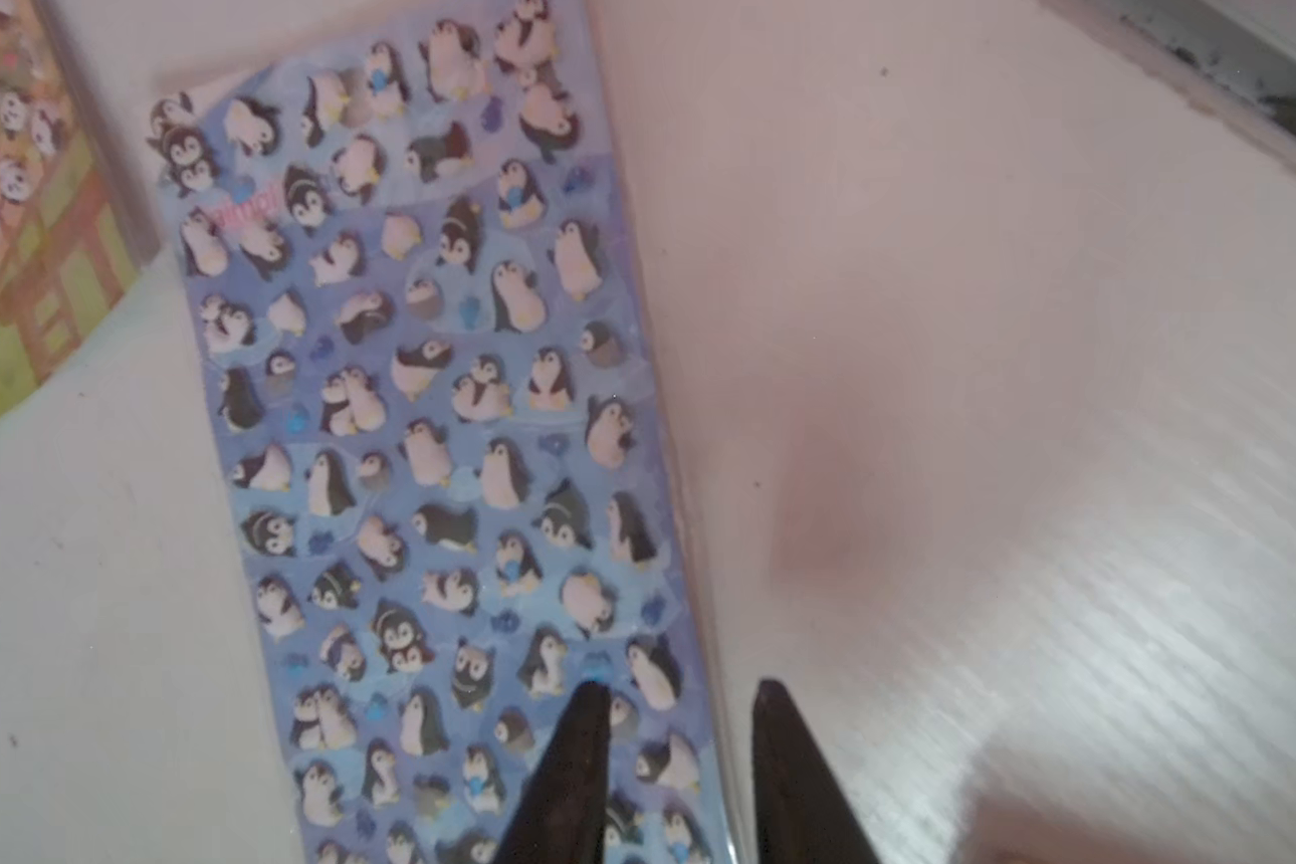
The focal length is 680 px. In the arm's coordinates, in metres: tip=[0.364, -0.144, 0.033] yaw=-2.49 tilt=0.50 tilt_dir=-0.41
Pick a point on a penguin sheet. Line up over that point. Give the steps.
Penguin sheet: at (453, 412)
Going straight down, the gripper lands at: (712, 647)
Offset right in the image ≈ -0.051 m
Offset up in the image ≈ 0.036 m
Image right, in the arm's axes = (cos(yaw), sin(yaw)) = (cos(-2.49), sin(-2.49)) = (-0.795, -0.606)
Image up, in the arm's axes = (-sin(yaw), cos(yaw)) = (0.606, -0.795)
Move = offset right × image right + offset up × image up = -0.051 × (-0.795, -0.606) + 0.036 × (0.606, -0.795) = (0.062, 0.002) m
Goal = tip + move = (0.364, -0.144) + (0.062, 0.002) = (0.426, -0.142) m
Distance to move = √(0.062² + 0.002²) = 0.062 m
Lined up before moving (within 0.02 m)? 0.062 ≥ 0.02, so no
